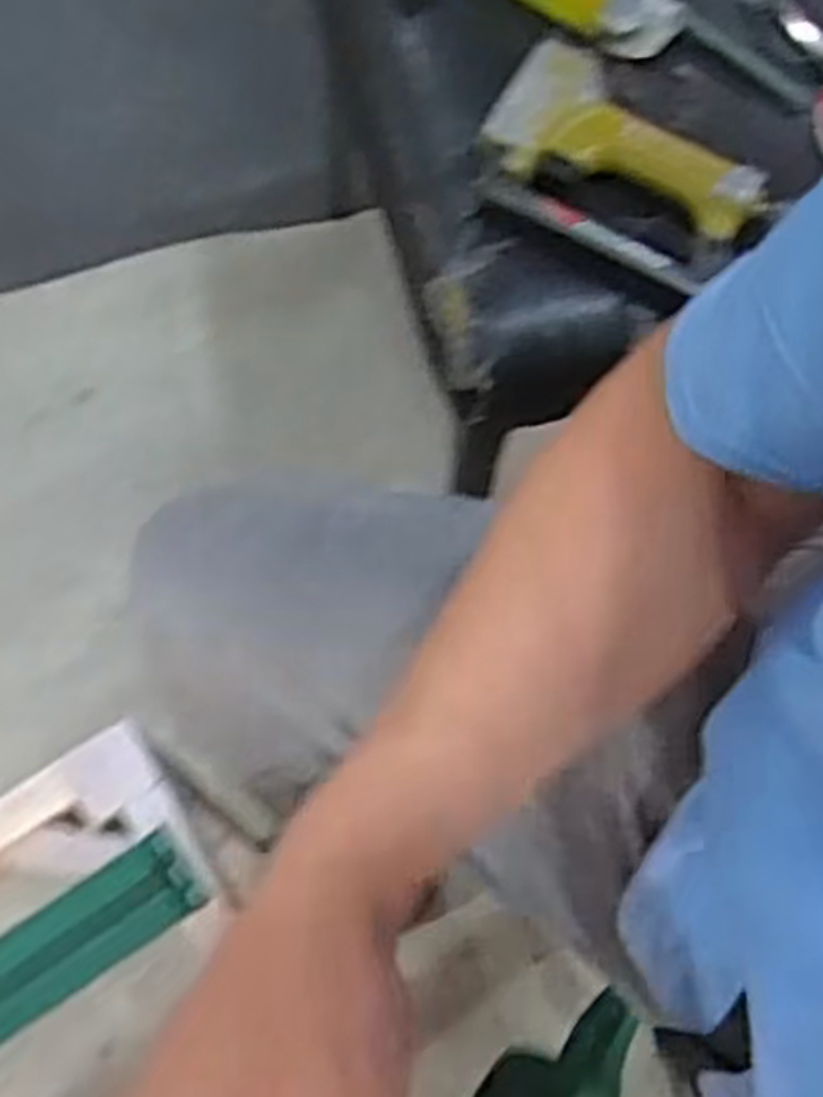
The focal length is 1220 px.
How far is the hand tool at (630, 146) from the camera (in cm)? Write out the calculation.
Edge pixels: (509, 83), (733, 240)
Real size across the view ≈ 17.5 cm
Size in the image = √((733 − 509)² + (240 − 83)²) = 274 px
Depth = focal length × real size ÷ size in the image = 1220 × 17.5 ÷ 274 = 77.9 cm
